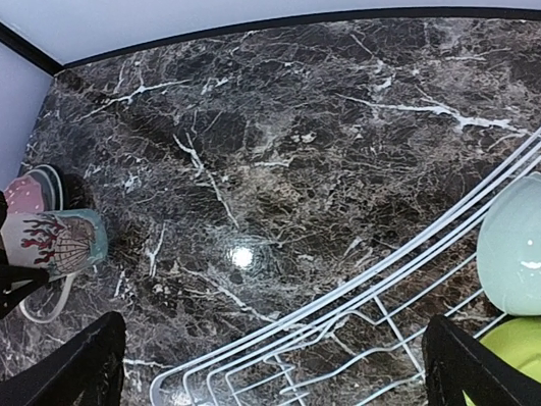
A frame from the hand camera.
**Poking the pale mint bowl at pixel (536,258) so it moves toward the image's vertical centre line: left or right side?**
right

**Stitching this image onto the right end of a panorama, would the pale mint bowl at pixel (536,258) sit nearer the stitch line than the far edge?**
no

